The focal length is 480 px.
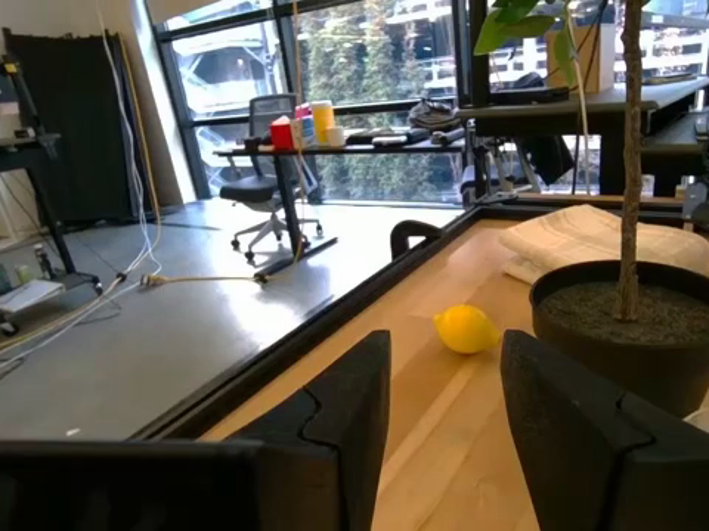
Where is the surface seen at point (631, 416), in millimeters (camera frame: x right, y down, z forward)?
(39, 21, 63)

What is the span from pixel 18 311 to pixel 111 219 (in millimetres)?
1852

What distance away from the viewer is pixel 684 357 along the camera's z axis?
0.754 ft

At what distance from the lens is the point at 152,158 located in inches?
178.50

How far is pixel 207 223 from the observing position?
4.31 meters

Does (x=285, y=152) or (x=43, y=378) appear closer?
(x=43, y=378)

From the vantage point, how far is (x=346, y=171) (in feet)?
12.89

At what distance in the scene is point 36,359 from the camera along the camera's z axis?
240.8 centimetres

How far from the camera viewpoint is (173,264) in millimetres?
3411

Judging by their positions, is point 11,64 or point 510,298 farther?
point 11,64

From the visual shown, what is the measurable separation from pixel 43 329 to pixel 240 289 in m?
1.02

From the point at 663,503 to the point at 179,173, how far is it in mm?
4877

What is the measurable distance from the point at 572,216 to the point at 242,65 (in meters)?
4.08

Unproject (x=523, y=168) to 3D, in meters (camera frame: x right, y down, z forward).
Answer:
(1.097, -0.627, 2.998)

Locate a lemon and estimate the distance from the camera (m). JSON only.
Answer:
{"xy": [464, 328], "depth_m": 0.412}

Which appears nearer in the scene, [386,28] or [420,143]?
[420,143]

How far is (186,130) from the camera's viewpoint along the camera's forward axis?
458.7cm

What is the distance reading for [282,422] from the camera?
0.07m
